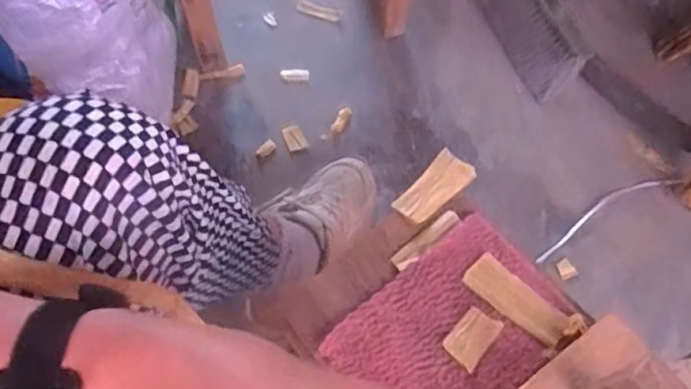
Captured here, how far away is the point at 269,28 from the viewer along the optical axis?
3.316ft

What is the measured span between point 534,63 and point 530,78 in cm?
2.6

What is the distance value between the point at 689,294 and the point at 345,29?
0.621m

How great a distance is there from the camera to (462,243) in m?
0.437

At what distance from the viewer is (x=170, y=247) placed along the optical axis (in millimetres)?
386

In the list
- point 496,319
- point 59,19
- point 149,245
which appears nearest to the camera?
point 149,245

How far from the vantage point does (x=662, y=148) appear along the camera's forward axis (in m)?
0.871

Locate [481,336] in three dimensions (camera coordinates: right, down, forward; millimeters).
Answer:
(86, 90, 399)

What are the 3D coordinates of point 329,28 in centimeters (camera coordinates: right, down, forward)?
(-2.6, -26.6, 101.0)

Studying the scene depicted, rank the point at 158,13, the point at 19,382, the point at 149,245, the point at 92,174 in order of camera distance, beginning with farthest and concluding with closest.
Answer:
1. the point at 158,13
2. the point at 149,245
3. the point at 92,174
4. the point at 19,382

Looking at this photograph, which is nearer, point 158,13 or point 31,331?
point 31,331

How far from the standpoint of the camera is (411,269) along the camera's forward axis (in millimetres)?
428

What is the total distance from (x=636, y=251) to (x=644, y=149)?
0.520ft

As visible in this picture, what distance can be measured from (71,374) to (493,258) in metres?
0.277

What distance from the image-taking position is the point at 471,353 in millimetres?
394

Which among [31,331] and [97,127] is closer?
[31,331]

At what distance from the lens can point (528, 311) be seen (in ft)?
1.354

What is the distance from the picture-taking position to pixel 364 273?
0.434 m

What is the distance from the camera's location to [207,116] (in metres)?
0.908

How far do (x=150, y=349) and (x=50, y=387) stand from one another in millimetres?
42

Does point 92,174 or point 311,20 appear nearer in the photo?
point 92,174

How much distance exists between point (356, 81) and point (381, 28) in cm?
9.5

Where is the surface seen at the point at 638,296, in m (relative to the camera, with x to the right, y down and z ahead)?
(0.362, 0.126, 0.778)
